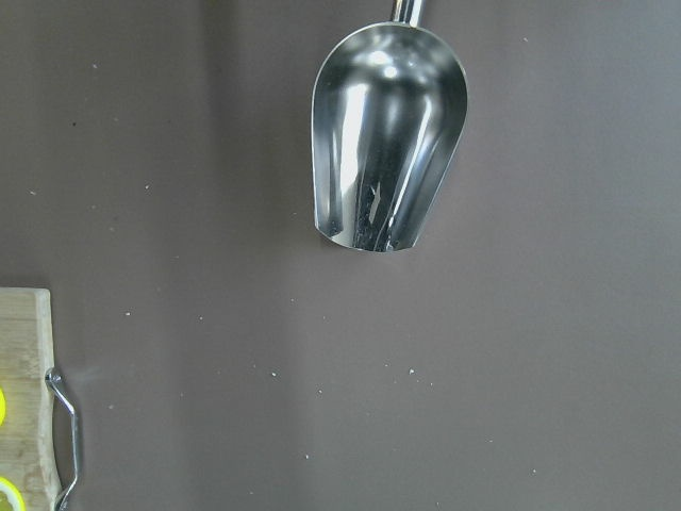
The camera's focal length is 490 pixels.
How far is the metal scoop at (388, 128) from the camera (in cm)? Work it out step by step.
Physical span ≈ 14.5 cm
Opposite edges: (388, 21), (388, 251)
Span in the image = 251 - 21 = 230 px
Depth = focal length × physical span / span in the image = 490 × 14.5 / 230 = 30.9 cm
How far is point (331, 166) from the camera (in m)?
0.325
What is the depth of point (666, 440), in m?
0.366
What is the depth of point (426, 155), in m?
0.319
